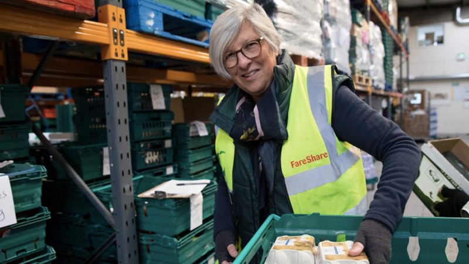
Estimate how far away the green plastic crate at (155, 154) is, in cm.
290.8
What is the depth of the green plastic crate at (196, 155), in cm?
326.8
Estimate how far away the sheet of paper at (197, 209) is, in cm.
217.0
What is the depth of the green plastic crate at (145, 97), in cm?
277.9
